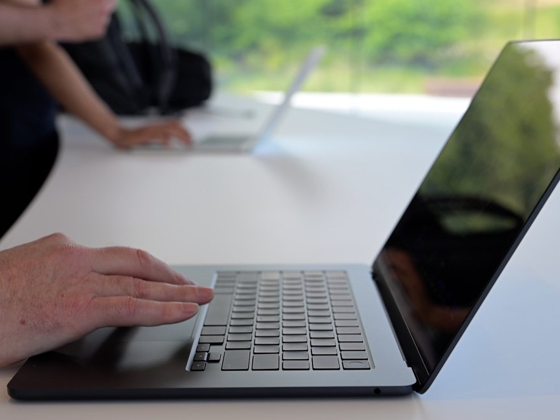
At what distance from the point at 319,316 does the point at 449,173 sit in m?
0.21

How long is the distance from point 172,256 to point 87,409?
1.30 ft

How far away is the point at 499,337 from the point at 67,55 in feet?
5.86

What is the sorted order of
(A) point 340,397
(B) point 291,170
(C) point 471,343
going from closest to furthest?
(A) point 340,397, (C) point 471,343, (B) point 291,170

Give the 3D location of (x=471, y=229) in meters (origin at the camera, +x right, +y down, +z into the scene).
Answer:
(0.16, 0.02, 0.59)

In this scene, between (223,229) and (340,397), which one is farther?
(223,229)

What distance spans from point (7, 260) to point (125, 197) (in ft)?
2.02

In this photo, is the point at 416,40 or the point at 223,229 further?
the point at 416,40

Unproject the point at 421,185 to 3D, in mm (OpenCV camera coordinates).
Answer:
(153, -27, 774)

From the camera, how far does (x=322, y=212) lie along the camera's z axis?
112cm

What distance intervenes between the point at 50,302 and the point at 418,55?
6287 mm

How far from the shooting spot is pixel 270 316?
2.08 ft

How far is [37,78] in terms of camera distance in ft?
6.16

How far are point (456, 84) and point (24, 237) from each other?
5800 millimetres

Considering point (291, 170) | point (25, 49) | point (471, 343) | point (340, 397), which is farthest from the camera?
point (25, 49)

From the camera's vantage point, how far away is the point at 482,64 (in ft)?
20.1

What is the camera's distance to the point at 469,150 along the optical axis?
70cm

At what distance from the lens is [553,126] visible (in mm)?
548

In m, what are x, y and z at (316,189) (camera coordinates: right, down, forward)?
(0.06, -0.04, 1.29)

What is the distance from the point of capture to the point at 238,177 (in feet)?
4.62

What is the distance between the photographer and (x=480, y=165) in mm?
661

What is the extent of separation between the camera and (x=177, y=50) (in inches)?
101
